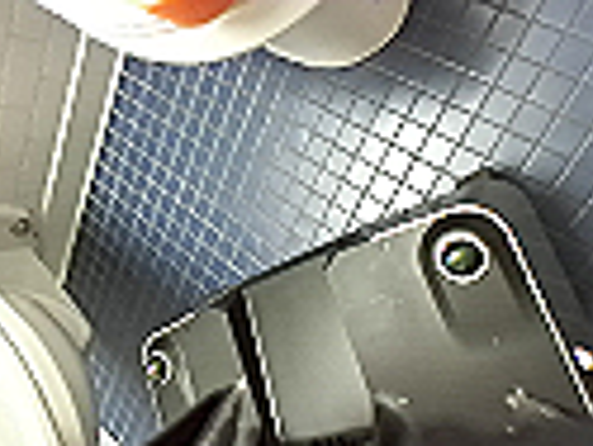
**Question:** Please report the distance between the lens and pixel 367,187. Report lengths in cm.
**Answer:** ~78.3 centimetres

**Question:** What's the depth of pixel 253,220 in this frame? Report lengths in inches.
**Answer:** ~36.7 inches

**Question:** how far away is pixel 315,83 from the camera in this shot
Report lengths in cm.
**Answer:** ~80.9 centimetres

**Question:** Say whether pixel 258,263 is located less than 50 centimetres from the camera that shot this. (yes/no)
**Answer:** no

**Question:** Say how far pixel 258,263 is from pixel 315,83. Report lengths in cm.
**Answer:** ~40.7 centimetres

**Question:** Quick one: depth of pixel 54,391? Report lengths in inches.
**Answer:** ~28.3 inches

